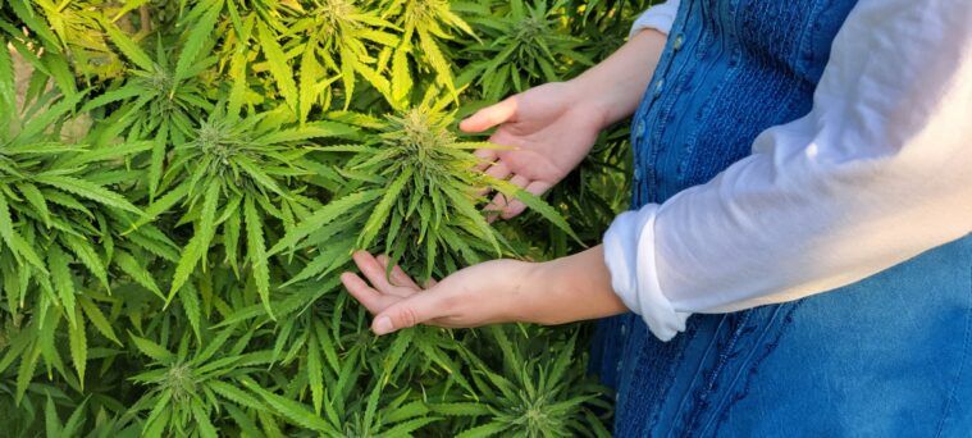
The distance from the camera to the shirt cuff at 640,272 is 4 feet.
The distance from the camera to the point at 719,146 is 4 feet.
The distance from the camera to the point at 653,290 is 4 feet.
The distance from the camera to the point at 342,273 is 5 feet.
